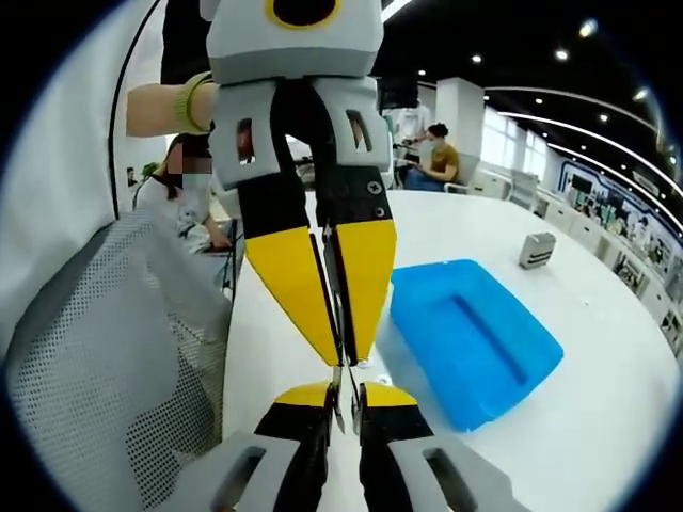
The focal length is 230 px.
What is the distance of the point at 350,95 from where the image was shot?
3.11 inches

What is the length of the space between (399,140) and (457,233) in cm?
225.1

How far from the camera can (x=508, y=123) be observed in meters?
3.379

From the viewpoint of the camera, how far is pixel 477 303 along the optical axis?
0.234m

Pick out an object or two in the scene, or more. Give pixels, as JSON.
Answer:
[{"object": "tweezers", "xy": [336, 374]}]

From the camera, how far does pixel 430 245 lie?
0.390m

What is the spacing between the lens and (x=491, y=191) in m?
2.514

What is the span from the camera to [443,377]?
149 millimetres

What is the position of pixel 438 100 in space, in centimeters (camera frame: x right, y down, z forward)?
(170.1, -314.5, 293.8)

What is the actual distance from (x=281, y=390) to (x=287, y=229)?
0.150 metres

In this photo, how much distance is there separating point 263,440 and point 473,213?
0.728 meters

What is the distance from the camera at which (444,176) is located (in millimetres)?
1750

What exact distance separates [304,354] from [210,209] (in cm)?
104.4

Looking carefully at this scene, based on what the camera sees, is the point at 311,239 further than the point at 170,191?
No

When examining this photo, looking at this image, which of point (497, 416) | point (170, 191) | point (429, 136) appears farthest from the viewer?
point (429, 136)

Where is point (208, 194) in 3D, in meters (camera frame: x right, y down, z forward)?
(-0.627, -0.367, 0.863)

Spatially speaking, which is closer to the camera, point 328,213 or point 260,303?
point 328,213

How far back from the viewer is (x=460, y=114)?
2664mm
